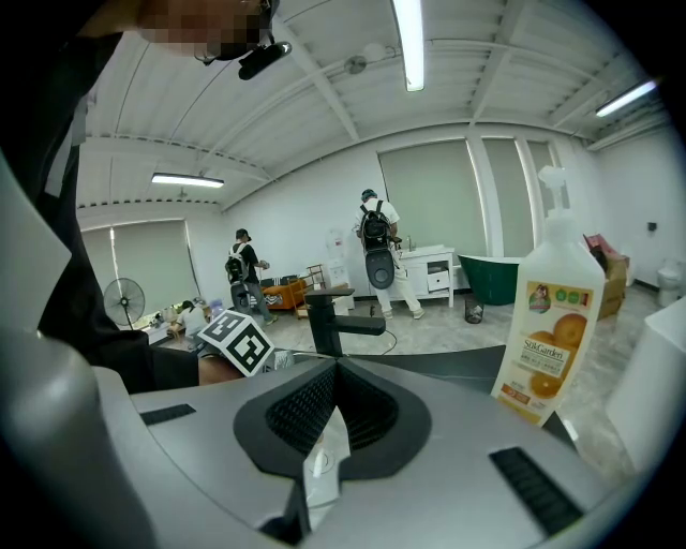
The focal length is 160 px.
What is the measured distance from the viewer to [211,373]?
156 millimetres

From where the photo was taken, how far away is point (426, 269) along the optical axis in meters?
1.931

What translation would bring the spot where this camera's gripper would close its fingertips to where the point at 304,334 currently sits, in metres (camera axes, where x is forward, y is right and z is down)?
(1.925, -0.434, 0.666)

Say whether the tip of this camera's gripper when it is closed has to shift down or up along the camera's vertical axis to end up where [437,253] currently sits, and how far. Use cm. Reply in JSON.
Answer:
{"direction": "up", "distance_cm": 37.5}

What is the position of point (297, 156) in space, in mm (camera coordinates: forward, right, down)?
(2485, -751, -2244)

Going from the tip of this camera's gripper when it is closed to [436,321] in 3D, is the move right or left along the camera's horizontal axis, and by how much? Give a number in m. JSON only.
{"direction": "right", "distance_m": 1.128}

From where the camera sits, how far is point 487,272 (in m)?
1.510

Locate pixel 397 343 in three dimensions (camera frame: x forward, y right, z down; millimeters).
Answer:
(1476, 573, 635)

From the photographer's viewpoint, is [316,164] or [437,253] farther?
[316,164]

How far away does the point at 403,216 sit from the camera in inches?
93.66

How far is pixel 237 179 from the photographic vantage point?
263.2 cm

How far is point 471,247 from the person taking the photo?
211.1 cm

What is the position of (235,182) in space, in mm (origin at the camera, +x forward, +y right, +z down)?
(2719, -2136, -1992)

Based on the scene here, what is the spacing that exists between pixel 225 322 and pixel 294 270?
3.006 m

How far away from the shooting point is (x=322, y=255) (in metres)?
2.867

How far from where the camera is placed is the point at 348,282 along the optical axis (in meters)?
2.423

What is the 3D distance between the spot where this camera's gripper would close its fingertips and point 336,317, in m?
0.213

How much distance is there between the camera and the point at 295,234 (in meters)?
2.955

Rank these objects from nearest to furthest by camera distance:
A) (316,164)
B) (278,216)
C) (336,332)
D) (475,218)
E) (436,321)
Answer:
(336,332) → (436,321) → (475,218) → (316,164) → (278,216)

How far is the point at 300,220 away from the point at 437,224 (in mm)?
2357

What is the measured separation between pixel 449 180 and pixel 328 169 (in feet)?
6.603

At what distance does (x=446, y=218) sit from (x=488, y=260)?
0.983 metres

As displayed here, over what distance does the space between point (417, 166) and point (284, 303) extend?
3153 mm

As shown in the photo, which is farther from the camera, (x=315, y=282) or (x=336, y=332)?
(x=315, y=282)

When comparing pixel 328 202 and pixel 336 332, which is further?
pixel 328 202

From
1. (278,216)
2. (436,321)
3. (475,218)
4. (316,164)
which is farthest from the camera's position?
(278,216)

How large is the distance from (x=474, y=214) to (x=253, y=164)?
3835mm
